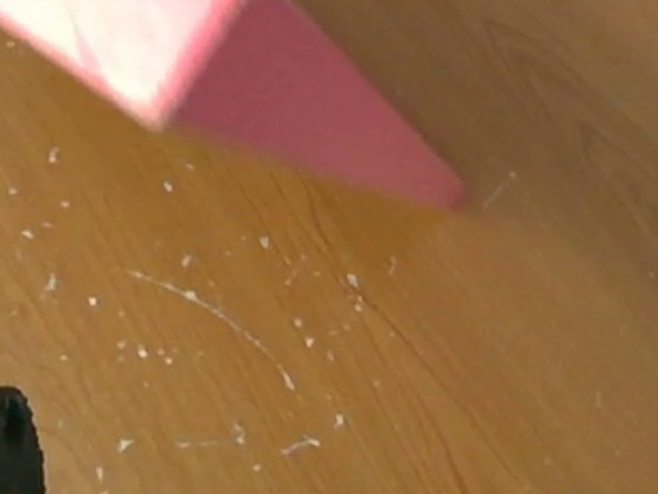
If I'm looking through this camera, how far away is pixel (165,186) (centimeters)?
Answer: 50.2
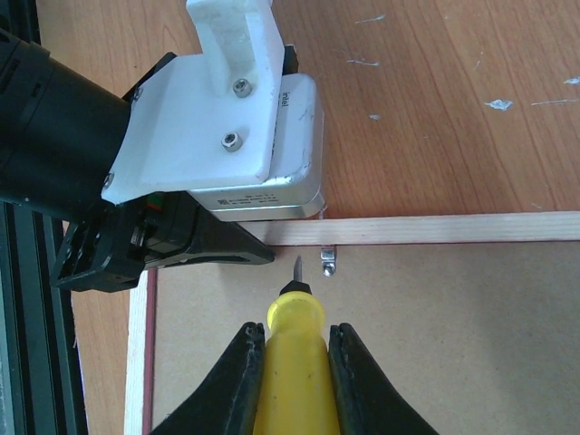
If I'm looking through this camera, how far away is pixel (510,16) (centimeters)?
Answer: 20.7
